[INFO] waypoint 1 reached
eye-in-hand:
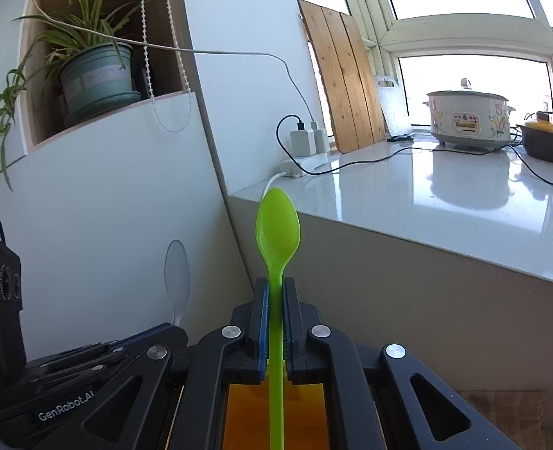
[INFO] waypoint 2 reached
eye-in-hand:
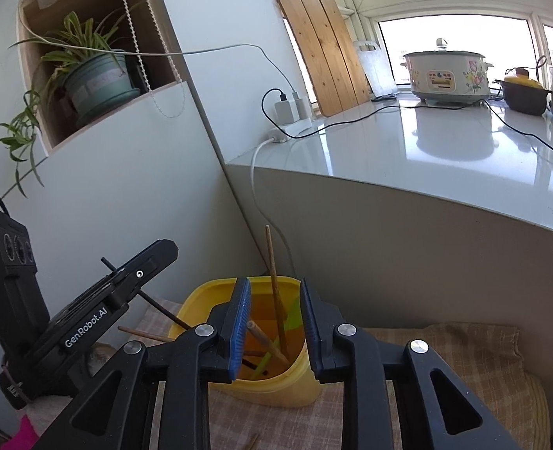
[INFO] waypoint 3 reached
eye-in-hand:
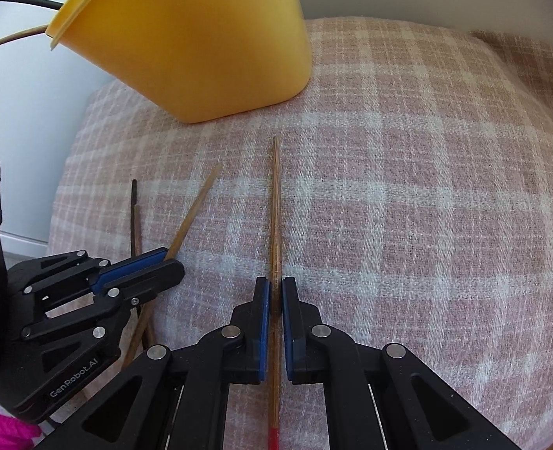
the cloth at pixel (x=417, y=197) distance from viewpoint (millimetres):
109
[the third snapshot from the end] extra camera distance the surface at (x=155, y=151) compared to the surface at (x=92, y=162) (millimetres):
63
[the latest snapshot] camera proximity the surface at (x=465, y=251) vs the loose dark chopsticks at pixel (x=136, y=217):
surface at (x=465, y=251)
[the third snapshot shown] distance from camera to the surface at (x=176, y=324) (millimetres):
141
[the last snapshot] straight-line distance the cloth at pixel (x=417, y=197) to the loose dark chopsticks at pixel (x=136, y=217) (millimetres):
195
